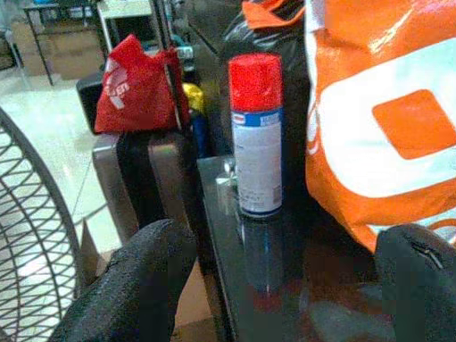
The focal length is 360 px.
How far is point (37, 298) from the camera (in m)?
0.276
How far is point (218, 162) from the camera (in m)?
0.592
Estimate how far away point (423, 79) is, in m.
0.274
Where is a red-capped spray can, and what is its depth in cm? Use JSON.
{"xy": [256, 94], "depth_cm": 36.2}
